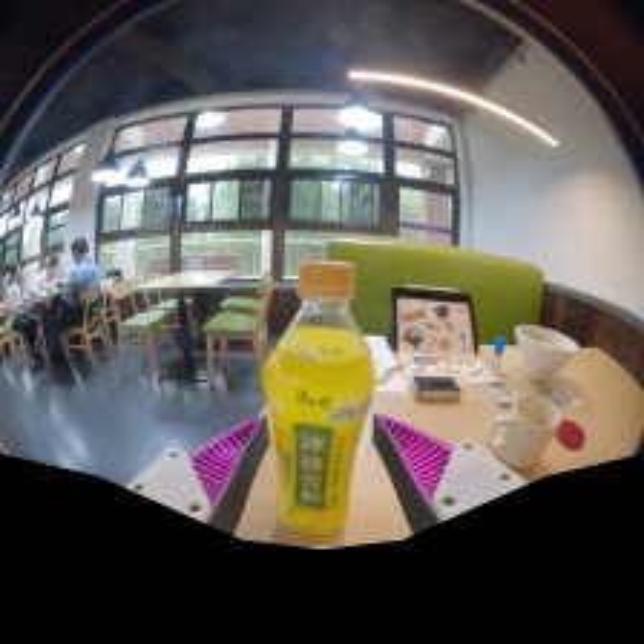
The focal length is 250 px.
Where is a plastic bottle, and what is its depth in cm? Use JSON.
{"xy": [317, 378], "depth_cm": 12.2}
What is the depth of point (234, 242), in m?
3.001
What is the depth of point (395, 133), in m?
2.615
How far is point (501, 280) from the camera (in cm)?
111.6
